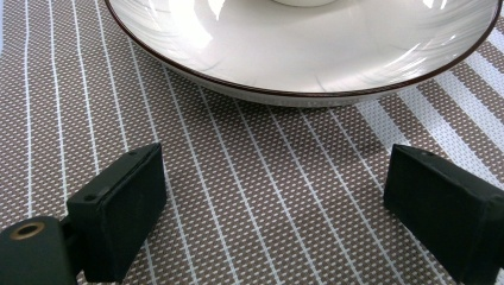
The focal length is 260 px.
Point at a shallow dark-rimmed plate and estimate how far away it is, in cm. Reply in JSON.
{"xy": [297, 54], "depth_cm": 12.5}
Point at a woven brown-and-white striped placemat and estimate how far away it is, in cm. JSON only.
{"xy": [238, 178], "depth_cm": 10.2}
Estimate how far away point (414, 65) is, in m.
0.109
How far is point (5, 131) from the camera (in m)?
0.111
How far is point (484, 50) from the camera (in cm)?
13.5
